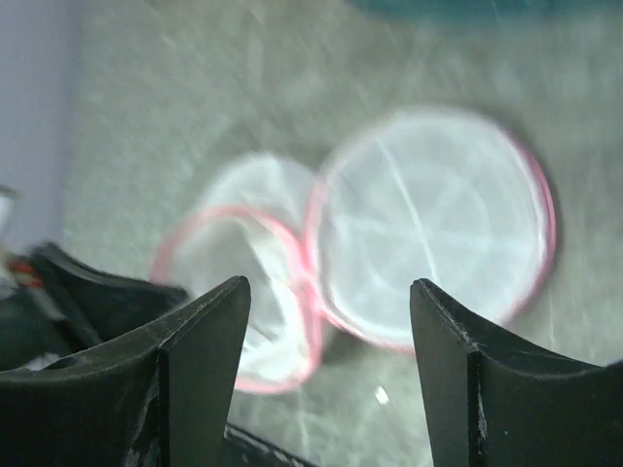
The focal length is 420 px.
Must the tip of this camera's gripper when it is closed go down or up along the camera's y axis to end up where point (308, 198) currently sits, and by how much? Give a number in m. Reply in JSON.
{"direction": "up", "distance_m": 0.043}

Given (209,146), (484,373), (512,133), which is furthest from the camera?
(209,146)

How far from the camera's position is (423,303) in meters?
0.12

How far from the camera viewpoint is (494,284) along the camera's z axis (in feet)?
0.81

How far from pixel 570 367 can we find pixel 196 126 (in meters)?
0.47

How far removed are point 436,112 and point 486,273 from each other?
0.11 m

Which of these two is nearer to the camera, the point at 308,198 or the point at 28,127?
the point at 308,198

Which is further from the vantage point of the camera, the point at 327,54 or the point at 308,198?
the point at 327,54

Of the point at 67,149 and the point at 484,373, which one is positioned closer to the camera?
the point at 484,373

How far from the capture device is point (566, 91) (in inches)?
8.83

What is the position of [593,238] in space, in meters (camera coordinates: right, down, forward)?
(0.150, 0.003, 0.212)

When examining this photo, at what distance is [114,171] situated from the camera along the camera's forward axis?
620 millimetres

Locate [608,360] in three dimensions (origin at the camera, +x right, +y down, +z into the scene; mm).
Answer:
(154, 66, 205)

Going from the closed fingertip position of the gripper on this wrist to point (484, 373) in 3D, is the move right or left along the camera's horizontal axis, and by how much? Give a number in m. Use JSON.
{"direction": "right", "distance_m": 0.022}

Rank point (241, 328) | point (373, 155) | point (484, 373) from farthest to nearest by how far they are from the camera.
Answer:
1. point (373, 155)
2. point (241, 328)
3. point (484, 373)

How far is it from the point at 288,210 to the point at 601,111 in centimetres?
20.6

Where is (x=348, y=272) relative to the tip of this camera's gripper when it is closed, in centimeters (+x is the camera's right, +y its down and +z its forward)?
(1.9, 0.9, 14.2)

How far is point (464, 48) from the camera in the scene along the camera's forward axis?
267mm

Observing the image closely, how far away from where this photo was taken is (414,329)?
0.14 m

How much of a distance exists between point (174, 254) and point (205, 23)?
0.890ft

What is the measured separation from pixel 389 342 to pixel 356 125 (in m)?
0.17

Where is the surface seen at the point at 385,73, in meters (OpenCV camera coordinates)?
(0.055, -0.119, 0.308)

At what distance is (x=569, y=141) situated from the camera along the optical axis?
0.22 metres

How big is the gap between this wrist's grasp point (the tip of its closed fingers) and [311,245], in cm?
15.2

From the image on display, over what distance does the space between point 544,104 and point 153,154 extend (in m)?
0.46

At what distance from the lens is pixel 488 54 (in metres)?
0.26

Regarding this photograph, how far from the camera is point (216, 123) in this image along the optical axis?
17.82 inches
